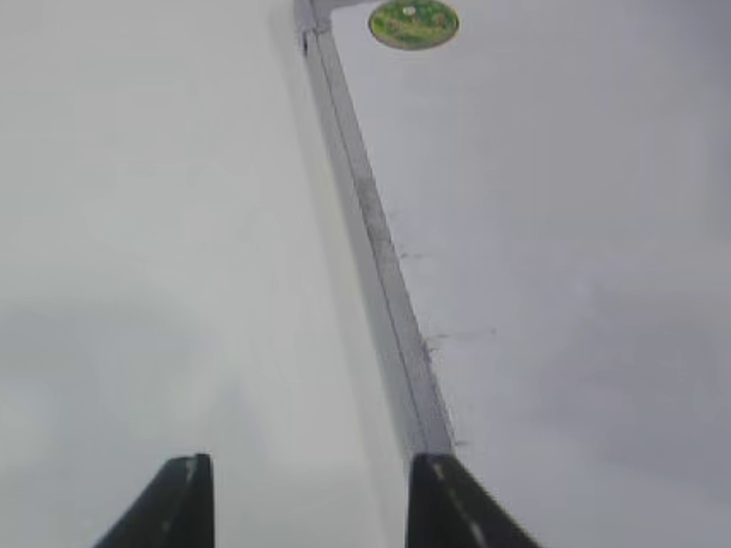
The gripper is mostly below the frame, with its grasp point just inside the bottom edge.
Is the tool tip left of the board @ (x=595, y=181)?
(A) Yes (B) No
A
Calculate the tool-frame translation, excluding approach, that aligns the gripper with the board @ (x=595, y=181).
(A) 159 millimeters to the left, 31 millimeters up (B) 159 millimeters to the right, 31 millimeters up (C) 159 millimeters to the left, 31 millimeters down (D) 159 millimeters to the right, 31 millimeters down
D
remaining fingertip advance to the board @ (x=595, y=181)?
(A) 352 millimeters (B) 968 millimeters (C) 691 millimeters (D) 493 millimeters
A
